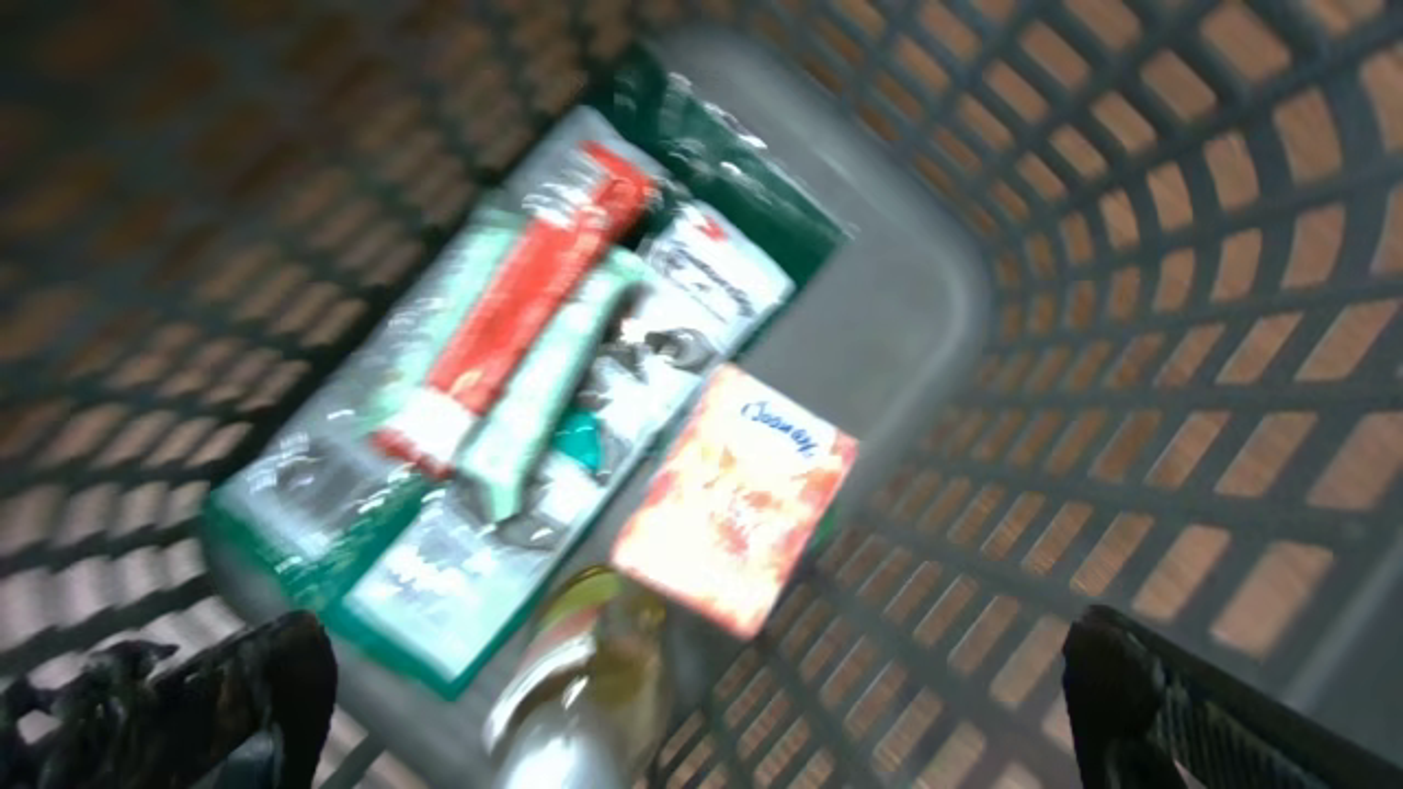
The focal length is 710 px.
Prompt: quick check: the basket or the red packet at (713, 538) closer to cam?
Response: The red packet.

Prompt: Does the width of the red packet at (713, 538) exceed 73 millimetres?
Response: Nope.

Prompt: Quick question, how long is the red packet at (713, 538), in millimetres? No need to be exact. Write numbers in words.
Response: Seventy-two millimetres.

